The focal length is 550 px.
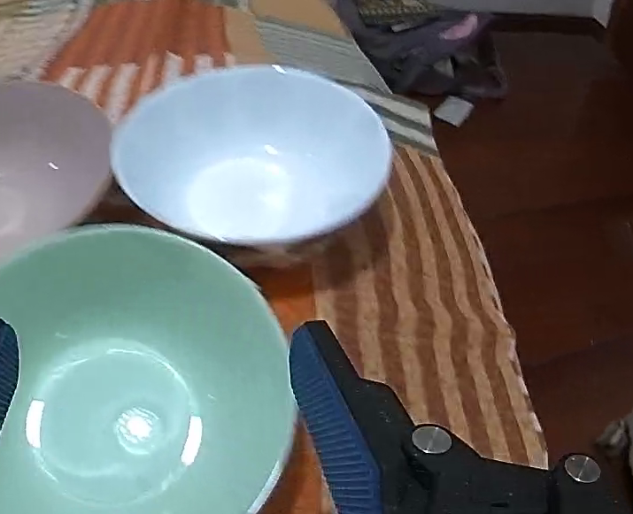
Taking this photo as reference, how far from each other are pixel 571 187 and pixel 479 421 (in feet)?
4.119

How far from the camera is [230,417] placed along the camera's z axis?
0.687 feet

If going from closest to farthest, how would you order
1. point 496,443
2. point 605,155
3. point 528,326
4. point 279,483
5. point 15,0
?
1. point 279,483
2. point 496,443
3. point 15,0
4. point 528,326
5. point 605,155

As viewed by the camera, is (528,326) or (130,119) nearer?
(130,119)

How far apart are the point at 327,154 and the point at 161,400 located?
170 mm

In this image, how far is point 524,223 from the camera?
1236 millimetres

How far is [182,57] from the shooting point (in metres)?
0.422

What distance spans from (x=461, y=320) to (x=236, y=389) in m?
0.142

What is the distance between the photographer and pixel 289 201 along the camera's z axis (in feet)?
1.030

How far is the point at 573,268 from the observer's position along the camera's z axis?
1.160 meters

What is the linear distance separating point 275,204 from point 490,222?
3.327ft

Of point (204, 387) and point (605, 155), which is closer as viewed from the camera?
point (204, 387)

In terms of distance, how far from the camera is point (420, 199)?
0.353m

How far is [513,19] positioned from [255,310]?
80.13 inches

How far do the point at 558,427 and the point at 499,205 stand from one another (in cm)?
54.8

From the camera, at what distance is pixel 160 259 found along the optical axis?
0.724 ft

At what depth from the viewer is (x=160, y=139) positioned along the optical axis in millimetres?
299

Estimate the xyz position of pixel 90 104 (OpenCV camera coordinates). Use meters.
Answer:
(-0.129, -0.089, 0.290)

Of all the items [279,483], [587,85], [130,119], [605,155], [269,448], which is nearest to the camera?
[269,448]

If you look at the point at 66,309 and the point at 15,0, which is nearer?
the point at 66,309

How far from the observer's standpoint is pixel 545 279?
1.137m

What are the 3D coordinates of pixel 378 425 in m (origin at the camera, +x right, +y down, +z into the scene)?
(0.011, 0.028, 0.088)

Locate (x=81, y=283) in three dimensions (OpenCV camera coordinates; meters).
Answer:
(-0.101, 0.013, 0.222)
